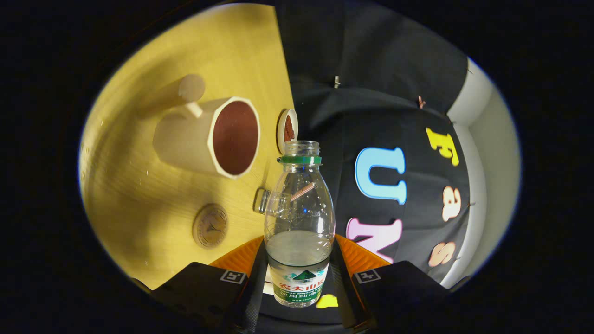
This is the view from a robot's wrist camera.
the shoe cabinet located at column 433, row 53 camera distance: not visible
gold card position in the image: no gold card in view
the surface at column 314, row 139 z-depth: 80.5 cm
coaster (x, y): column 209, row 226
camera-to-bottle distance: 10.2 cm
